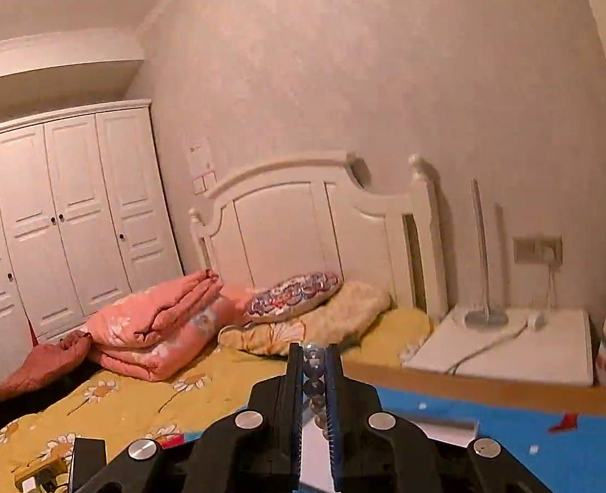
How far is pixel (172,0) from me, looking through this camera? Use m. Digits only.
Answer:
1.860
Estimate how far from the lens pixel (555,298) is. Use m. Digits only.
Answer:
0.903
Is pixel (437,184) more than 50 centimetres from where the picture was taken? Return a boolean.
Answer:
true
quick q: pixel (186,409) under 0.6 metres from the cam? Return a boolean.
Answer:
false
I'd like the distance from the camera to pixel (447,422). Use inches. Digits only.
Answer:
15.8
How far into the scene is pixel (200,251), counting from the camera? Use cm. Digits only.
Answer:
218.9
